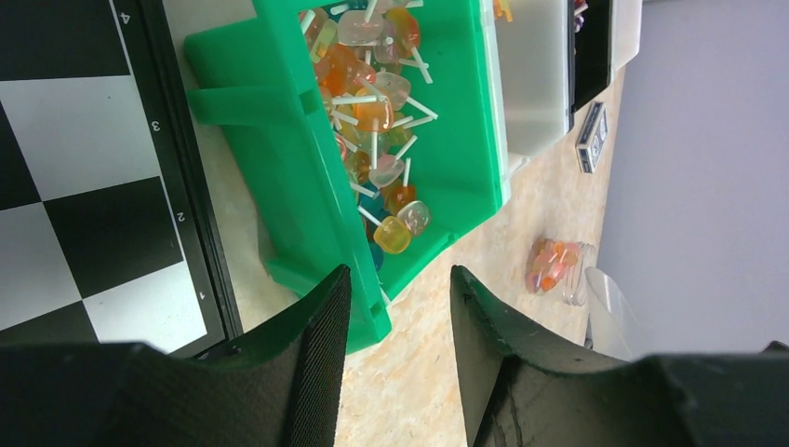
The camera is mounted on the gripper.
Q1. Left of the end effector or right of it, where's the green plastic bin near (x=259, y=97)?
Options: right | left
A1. left

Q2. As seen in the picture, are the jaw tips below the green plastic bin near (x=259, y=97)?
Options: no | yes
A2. yes

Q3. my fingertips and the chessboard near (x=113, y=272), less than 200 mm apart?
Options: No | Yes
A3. Yes

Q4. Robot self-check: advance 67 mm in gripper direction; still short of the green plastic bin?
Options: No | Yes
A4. No

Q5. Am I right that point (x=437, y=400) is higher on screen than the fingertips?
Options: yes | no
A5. no

